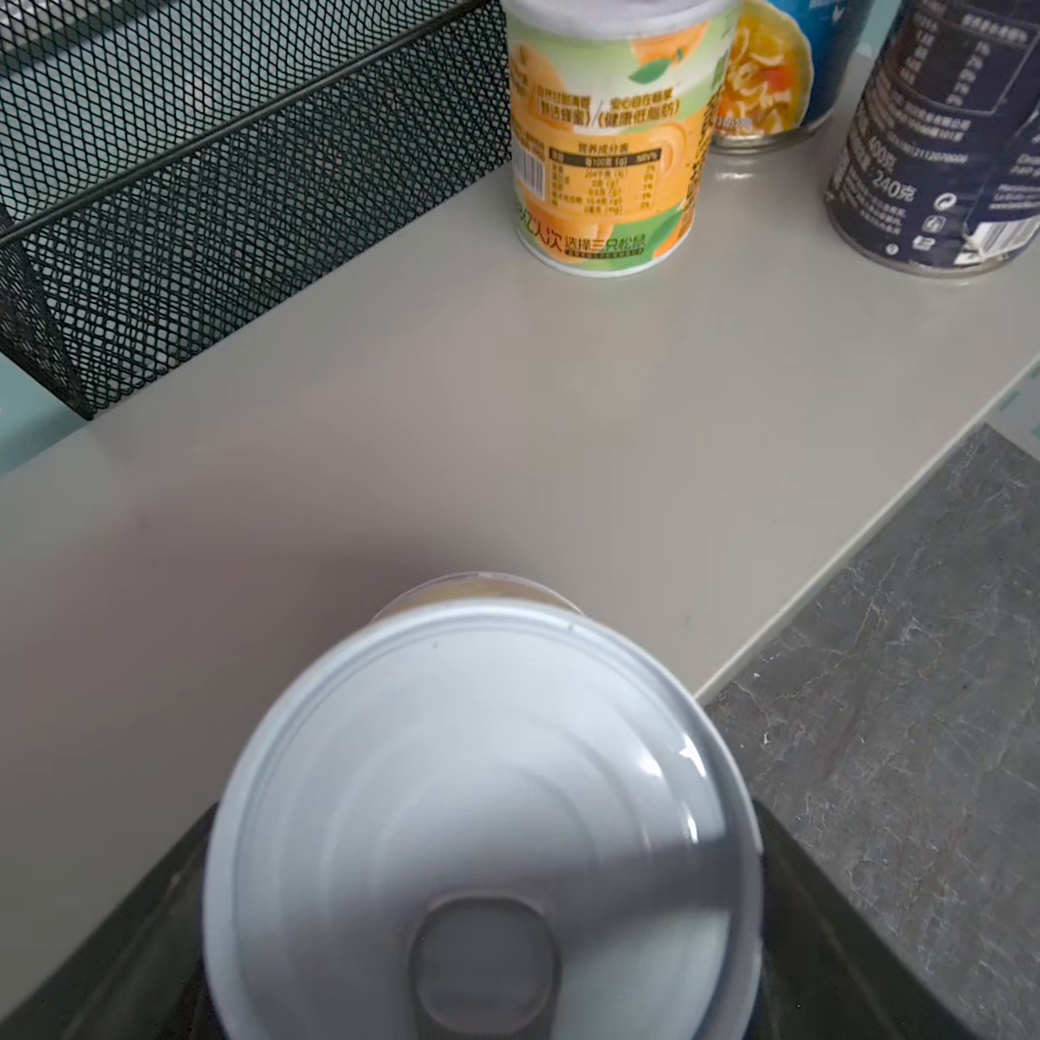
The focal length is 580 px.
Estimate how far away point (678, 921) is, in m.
0.076
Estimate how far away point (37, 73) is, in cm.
29.7
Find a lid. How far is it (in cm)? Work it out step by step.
Pixel: (486, 868)
Opposite edges: (215, 822), (754, 822)
Span in the image = 754 - 215 = 539 px
True span: about 7.1 cm
Depth = focal length * true span / span in the image = 580 * 7.1 / 539 = 7.6 cm
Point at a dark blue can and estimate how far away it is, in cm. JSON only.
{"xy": [1003, 84], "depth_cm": 16.4}
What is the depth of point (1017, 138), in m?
0.173
